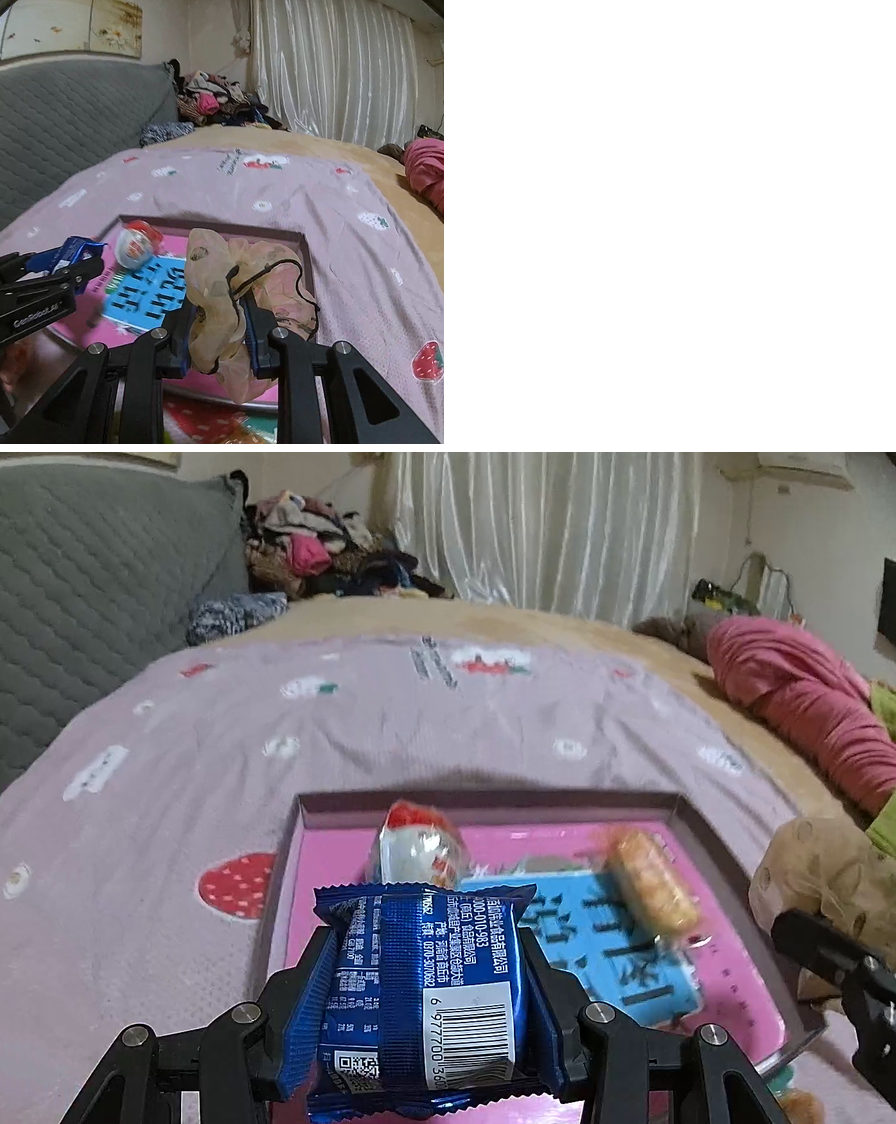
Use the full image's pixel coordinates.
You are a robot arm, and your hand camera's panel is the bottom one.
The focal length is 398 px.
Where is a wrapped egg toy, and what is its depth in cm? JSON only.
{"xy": [417, 847], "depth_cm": 19.4}
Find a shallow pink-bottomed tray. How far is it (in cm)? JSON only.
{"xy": [497, 801], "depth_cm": 27.4}
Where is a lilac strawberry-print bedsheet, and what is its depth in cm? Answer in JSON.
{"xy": [369, 715], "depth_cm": 39.2}
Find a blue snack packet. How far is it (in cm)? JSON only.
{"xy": [427, 998], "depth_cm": 9.2}
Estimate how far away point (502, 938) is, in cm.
10.1
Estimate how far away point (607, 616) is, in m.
2.246
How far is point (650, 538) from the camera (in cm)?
185.8
